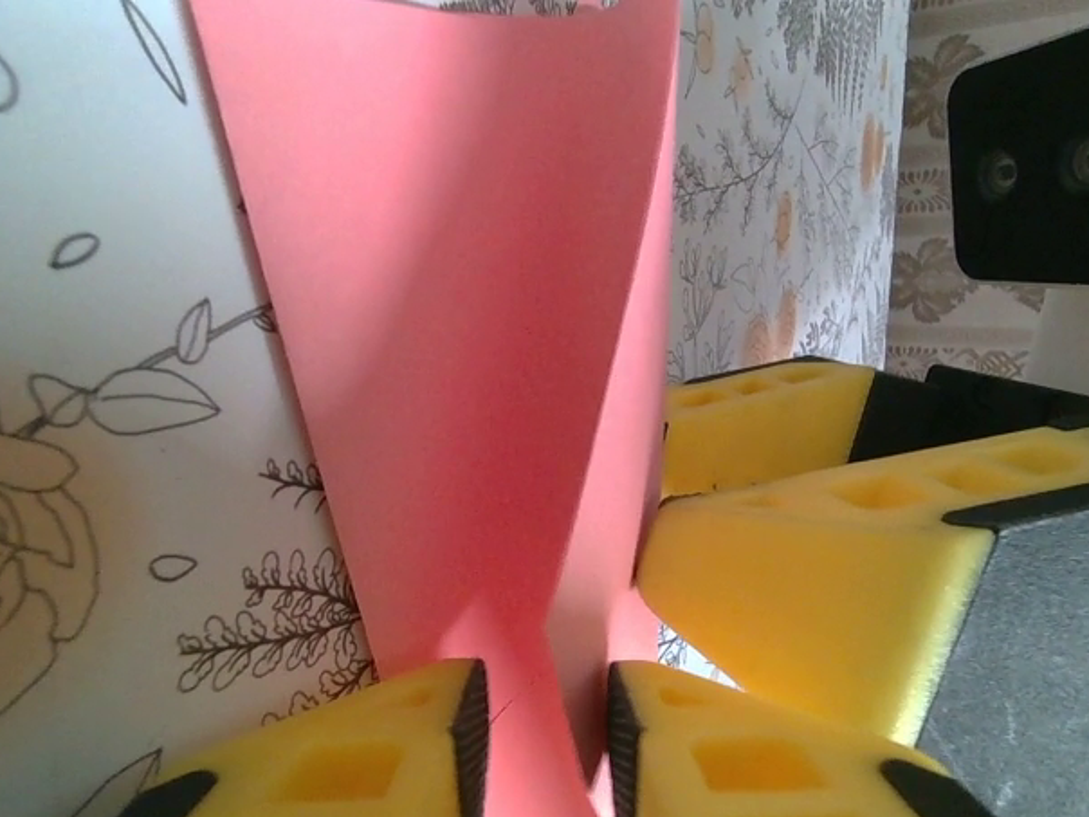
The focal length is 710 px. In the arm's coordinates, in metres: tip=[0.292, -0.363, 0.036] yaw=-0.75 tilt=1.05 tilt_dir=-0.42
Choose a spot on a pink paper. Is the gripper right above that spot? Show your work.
Pink paper: pixel (453, 175)
Where the gripper would land: (547, 691)
Error right in the picture ≈ -0.005 m
Error up in the picture ≈ 0.066 m
Picture right, in the arm's axes = (cos(yaw), sin(yaw)) = (cos(-0.75), sin(-0.75)) = (0.732, -0.682)
Picture up, in the arm's axes = (-sin(yaw), cos(yaw)) = (0.682, 0.732)
Move = error right × picture right + error up × picture up = -0.005 × (0.732, -0.682) + 0.066 × (0.682, 0.732) = (0.041, 0.052) m
Goal = tip + move = (0.292, -0.363) + (0.041, 0.052) = (0.333, -0.311) m
Length of the move = √(0.041² + 0.052²) = 0.066 m
Lined up (within 0.02 m)? 0.066 ≥ 0.02, so no
